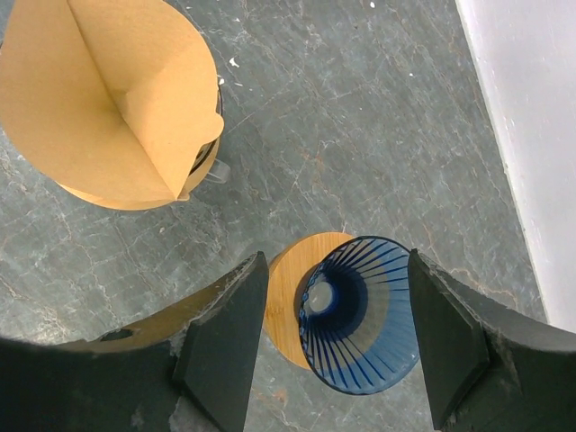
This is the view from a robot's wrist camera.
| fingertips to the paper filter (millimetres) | 204 |
